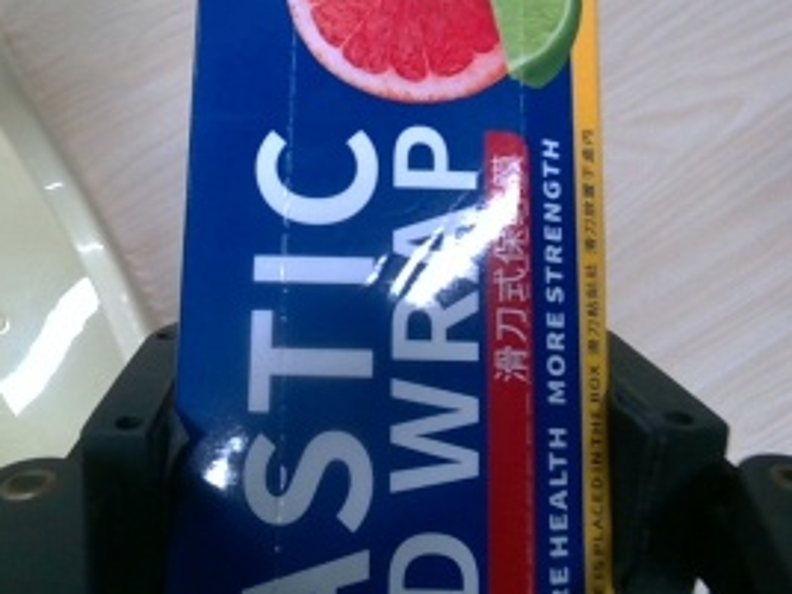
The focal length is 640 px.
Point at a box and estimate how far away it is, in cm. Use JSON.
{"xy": [394, 471], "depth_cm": 7.8}
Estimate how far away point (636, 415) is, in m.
0.076
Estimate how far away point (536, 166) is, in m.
0.082
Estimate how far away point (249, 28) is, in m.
0.086
